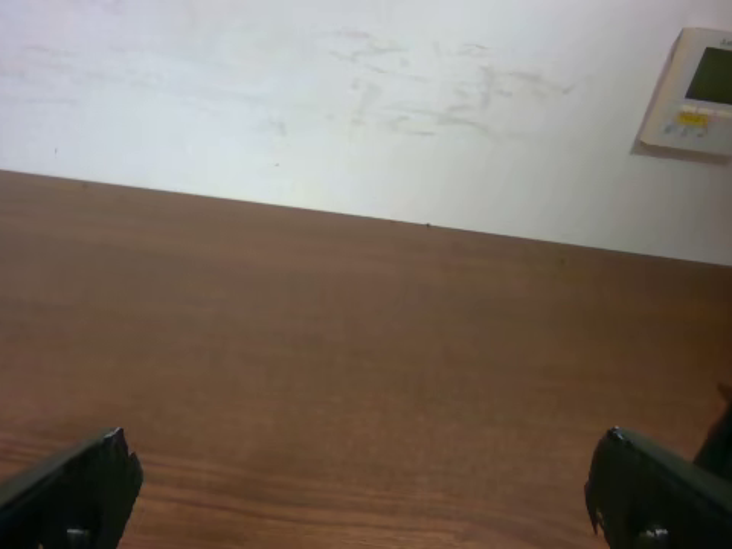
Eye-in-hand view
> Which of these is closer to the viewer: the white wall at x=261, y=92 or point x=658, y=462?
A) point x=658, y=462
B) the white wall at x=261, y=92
A
